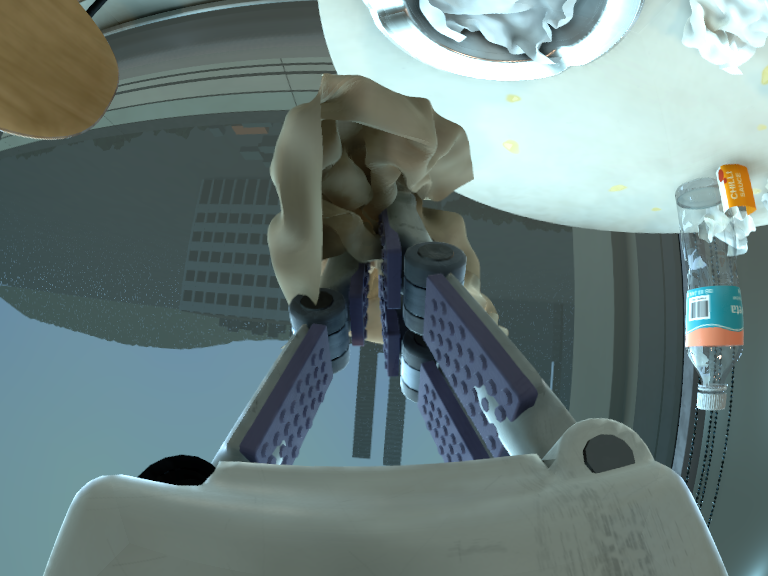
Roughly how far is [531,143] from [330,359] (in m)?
0.27

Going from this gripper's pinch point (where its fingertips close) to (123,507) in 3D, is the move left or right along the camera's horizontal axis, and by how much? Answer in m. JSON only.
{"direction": "left", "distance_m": 0.026}

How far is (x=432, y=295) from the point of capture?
80mm

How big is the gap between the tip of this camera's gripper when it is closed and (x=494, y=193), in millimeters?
308

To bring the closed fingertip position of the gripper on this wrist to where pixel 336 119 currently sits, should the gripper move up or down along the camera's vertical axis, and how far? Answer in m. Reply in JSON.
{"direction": "up", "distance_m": 0.030}

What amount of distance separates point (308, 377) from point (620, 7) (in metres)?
0.20

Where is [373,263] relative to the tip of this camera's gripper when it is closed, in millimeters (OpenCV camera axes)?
(-1, -2, 18)

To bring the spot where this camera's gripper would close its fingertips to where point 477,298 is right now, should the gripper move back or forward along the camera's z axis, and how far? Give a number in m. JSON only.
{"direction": "forward", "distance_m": 0.031}

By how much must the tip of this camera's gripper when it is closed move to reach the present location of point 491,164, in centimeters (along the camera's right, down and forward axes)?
(10.4, -10.8, 20.0)

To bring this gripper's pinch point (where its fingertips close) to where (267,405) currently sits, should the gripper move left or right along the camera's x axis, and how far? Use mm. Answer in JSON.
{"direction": "left", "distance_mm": 19}

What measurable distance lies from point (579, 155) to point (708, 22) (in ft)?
0.61

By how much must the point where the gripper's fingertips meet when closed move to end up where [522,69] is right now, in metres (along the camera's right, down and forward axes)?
(0.080, -0.114, 0.045)

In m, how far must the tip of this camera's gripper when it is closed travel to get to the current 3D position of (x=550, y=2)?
0.15

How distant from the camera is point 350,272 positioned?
0.11m

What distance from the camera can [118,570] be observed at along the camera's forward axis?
24 mm

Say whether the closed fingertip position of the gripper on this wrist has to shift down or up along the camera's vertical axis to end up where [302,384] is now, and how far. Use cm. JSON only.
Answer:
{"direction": "down", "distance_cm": 2.7}

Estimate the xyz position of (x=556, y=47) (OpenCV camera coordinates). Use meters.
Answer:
(0.091, -0.128, 0.157)

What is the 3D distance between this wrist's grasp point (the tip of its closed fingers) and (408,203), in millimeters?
25

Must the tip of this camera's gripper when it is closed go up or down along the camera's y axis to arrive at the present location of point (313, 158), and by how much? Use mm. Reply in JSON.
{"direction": "up", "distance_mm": 21}

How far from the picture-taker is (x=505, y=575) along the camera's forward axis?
0.03 m
